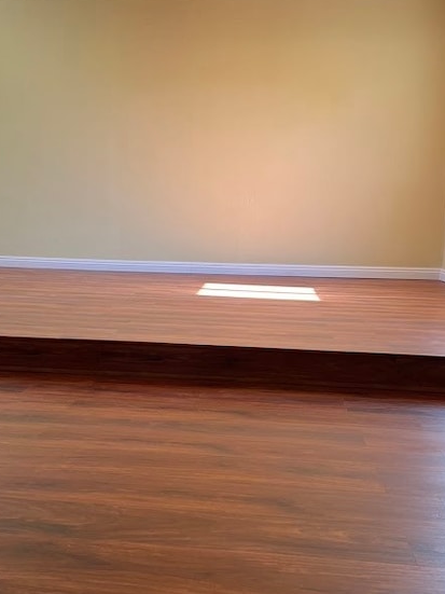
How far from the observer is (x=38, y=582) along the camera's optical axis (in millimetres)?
1114

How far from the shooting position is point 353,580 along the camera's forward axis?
3.88ft

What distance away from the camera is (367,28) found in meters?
5.53

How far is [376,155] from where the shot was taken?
221 inches

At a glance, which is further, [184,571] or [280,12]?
[280,12]

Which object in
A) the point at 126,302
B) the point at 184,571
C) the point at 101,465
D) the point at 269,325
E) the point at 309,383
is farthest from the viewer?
the point at 126,302

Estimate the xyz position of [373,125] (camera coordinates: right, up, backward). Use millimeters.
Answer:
(1319, 1495, -5600)

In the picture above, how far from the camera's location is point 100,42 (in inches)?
223

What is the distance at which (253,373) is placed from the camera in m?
2.67

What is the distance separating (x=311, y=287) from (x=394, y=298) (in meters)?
0.73

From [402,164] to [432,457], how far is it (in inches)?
166

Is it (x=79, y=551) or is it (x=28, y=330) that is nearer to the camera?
(x=79, y=551)

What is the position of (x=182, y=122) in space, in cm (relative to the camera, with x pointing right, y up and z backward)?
(-37, 158, -568)

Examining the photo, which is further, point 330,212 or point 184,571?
point 330,212

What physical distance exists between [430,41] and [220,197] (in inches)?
86.1

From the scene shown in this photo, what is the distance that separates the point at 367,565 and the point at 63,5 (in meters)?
5.72

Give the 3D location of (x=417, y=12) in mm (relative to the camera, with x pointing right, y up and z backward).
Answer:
(1638, 2390, -5487)

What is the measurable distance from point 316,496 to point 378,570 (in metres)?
0.35

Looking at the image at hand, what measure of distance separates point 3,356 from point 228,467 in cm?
147

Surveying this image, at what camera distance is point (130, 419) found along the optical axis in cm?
212

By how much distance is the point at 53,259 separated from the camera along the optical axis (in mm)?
5878

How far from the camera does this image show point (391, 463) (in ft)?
5.98

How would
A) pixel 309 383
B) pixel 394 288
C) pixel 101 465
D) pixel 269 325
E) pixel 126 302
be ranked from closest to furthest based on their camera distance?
pixel 101 465, pixel 309 383, pixel 269 325, pixel 126 302, pixel 394 288
